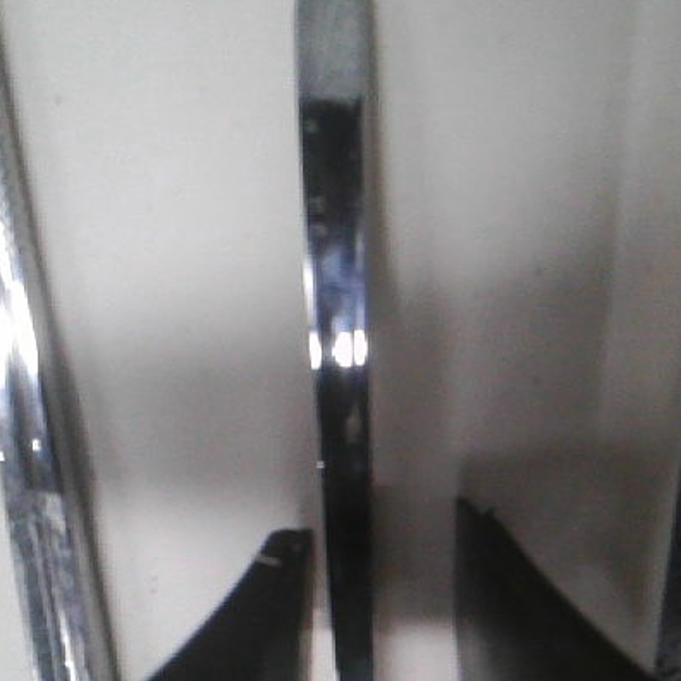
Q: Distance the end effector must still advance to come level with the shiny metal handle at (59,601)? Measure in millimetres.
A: 17 millimetres
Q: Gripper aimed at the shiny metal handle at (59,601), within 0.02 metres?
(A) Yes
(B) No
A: (B) No
